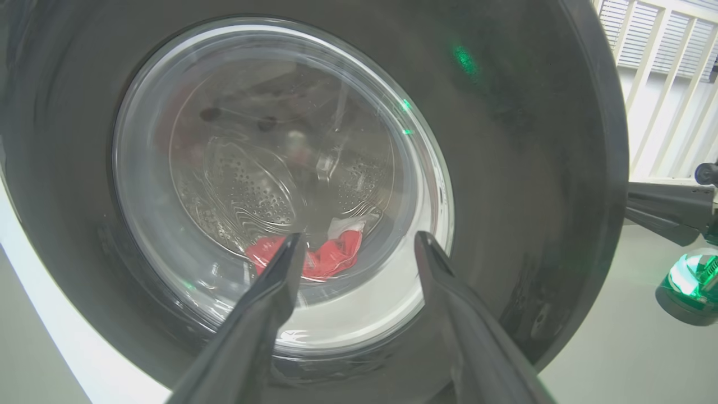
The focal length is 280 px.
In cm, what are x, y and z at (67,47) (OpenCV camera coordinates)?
(-21.3, -10.8, 18.4)

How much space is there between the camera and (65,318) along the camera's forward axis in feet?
0.981

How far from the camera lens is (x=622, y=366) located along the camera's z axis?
0.597 meters

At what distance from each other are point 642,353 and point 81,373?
1.108 meters

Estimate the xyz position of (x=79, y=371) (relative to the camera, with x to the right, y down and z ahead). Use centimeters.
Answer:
(-36.7, 23.1, 33.0)

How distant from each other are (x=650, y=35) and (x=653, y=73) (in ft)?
0.497

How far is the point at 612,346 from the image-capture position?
0.647m

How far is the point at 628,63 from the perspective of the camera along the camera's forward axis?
104.3cm

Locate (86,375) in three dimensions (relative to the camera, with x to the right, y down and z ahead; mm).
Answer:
(-360, 238, 333)

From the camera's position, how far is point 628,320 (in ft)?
2.314

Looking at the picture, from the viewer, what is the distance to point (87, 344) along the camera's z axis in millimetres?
314

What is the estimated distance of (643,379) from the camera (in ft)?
1.844

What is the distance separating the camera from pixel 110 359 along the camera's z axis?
1.066 feet

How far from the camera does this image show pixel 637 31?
1000 mm
